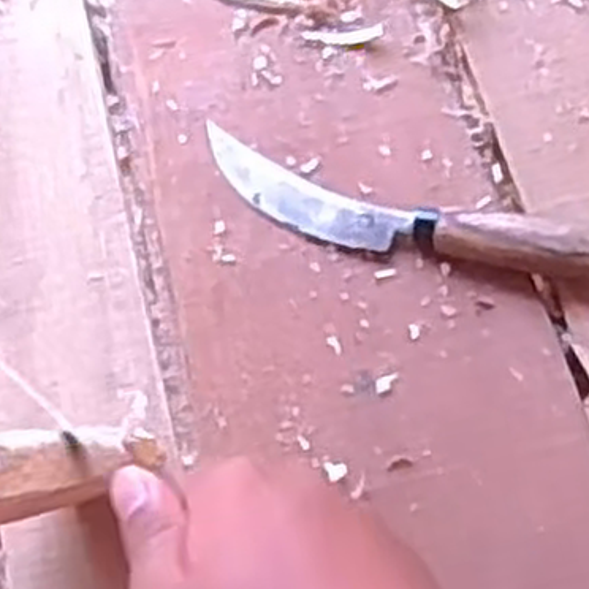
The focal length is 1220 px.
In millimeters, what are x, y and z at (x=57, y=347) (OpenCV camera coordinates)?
(-107, 24, 557)

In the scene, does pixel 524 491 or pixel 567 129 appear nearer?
pixel 524 491

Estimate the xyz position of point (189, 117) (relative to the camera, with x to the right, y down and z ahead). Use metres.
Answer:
(-0.053, -0.089, 0.606)

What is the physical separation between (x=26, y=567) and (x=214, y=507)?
0.587 ft

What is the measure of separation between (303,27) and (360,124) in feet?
0.210

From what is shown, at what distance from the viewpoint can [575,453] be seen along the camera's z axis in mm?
542

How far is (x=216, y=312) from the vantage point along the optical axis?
0.569m

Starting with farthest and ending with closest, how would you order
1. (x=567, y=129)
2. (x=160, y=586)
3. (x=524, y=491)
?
1. (x=567, y=129)
2. (x=524, y=491)
3. (x=160, y=586)

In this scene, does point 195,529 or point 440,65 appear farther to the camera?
point 440,65

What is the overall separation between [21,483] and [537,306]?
27.3 centimetres

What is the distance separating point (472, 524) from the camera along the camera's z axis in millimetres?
532

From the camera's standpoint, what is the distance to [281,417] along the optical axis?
21.60 inches

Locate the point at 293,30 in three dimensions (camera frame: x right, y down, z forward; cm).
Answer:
(0.0, -13.7, 62.4)

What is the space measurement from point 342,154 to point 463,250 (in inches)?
3.15

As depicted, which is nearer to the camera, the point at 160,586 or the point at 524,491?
the point at 160,586

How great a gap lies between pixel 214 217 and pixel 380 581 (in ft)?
0.844

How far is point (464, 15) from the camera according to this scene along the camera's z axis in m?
0.622

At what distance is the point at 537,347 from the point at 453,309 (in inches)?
1.61

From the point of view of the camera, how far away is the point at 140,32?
0.626 m

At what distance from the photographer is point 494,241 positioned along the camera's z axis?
1.842 ft

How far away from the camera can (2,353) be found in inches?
22.04

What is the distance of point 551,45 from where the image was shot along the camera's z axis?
61.4 centimetres

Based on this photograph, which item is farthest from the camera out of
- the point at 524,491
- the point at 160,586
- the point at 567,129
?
the point at 567,129
